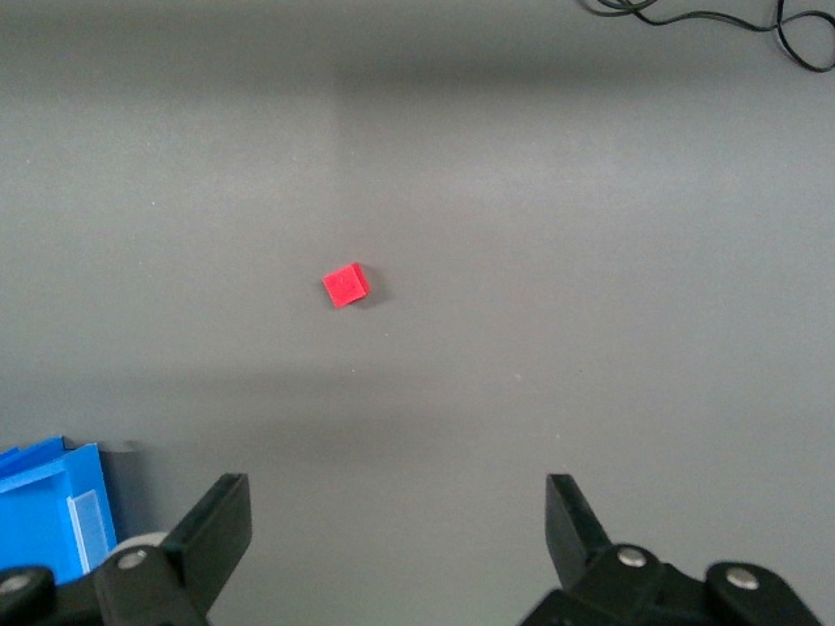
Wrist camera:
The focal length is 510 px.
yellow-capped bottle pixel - not visible
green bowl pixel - can't see any green bowl
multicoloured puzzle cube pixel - multicoloured puzzle cube not found
can see the red cube - yes
